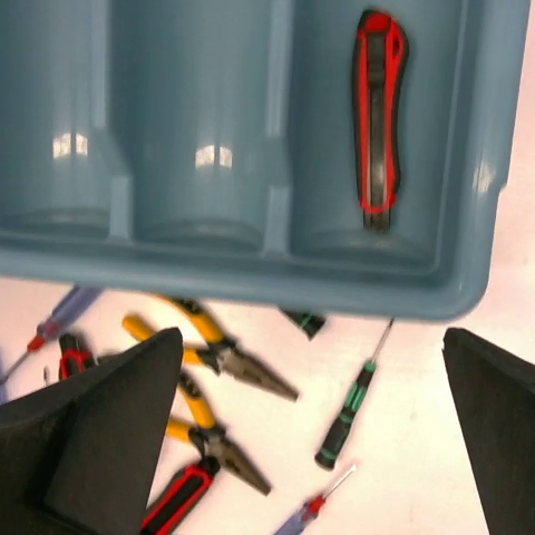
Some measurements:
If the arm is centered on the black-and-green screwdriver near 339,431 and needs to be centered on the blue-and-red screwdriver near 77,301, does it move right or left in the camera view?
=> Left
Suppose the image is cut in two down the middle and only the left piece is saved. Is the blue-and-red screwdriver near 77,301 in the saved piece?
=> Yes
